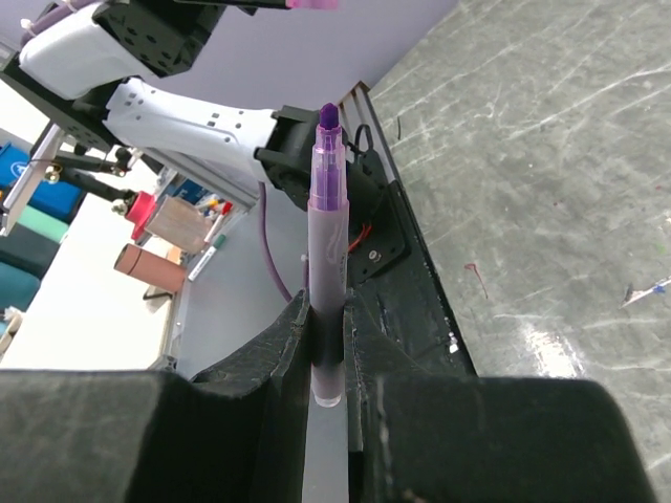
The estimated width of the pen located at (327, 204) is 1.1 centimeters.
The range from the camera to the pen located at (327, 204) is 10.6 centimeters.
